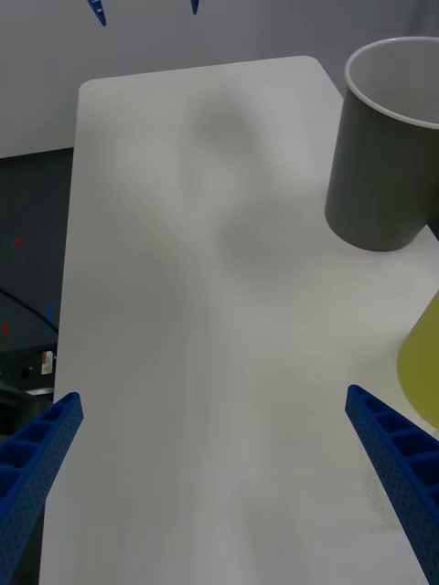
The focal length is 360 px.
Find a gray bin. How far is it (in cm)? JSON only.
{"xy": [379, 156], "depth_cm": 42.9}
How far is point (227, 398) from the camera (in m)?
0.451
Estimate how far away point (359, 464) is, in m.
0.406
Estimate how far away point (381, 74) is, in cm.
50.1
